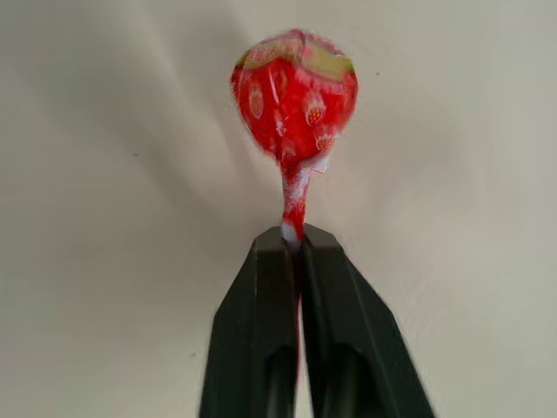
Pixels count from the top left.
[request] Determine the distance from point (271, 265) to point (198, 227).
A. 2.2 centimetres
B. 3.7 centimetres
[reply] B. 3.7 centimetres
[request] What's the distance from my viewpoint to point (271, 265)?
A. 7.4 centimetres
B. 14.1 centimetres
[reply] A. 7.4 centimetres
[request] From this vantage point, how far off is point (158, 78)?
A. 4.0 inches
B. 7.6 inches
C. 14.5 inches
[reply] A. 4.0 inches
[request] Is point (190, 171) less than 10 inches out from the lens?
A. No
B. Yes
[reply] B. Yes
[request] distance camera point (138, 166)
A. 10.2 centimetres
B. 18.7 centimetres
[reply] A. 10.2 centimetres
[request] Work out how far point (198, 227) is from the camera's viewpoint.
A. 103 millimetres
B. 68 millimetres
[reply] A. 103 millimetres
